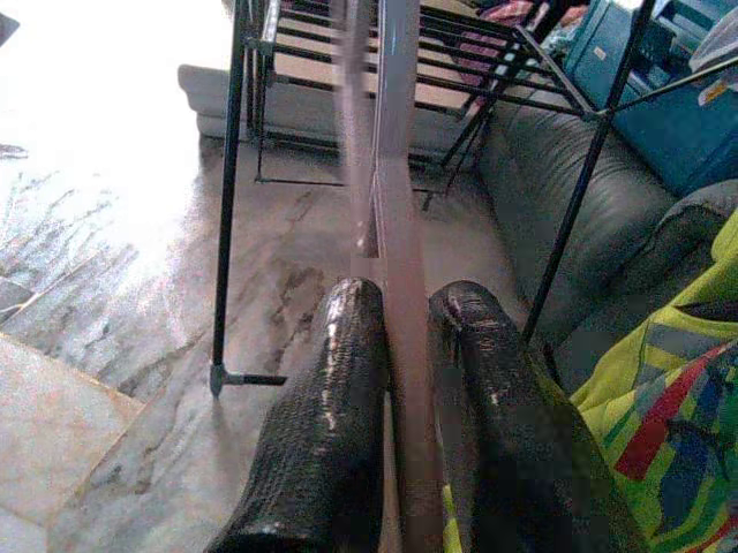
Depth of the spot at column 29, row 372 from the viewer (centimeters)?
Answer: Around 71.9 centimeters.
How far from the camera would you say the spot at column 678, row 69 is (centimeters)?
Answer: The depth is 78.3 centimeters.
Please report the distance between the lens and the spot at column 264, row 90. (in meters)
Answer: The spot at column 264, row 90 sits about 1.074 meters away.
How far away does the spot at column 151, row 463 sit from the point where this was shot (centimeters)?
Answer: 67.2 centimeters.
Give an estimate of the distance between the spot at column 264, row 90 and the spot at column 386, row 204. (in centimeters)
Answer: About 108.4 centimeters apart.
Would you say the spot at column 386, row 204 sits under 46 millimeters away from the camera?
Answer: Nope
